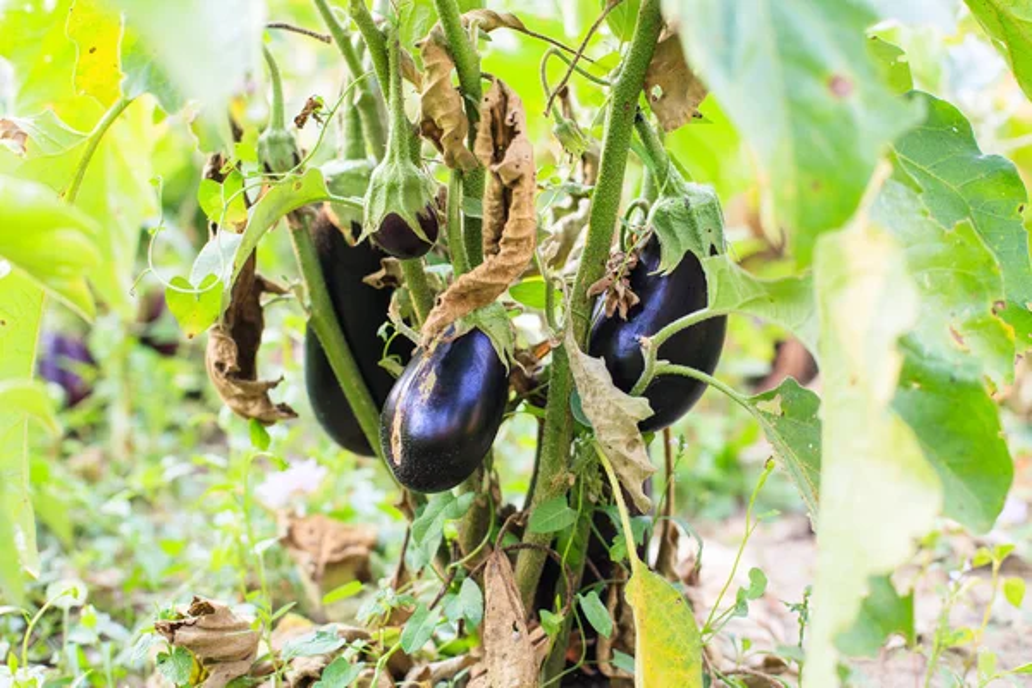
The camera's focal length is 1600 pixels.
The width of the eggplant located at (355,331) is 7 cm.
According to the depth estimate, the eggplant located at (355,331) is 112 cm from the camera.
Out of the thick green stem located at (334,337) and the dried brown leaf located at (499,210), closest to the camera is the dried brown leaf.
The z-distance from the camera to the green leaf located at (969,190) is 98 cm.
